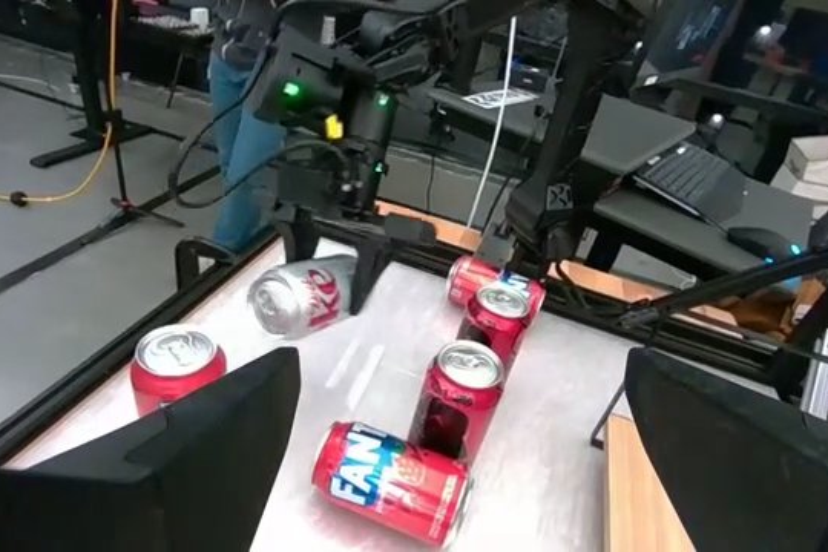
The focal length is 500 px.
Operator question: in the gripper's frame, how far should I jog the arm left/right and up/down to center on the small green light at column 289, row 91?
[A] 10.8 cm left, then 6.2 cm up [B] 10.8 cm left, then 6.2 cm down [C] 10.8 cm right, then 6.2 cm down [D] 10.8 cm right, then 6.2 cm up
[A] 10.8 cm left, then 6.2 cm up
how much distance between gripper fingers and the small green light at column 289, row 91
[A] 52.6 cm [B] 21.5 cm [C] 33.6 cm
[C] 33.6 cm
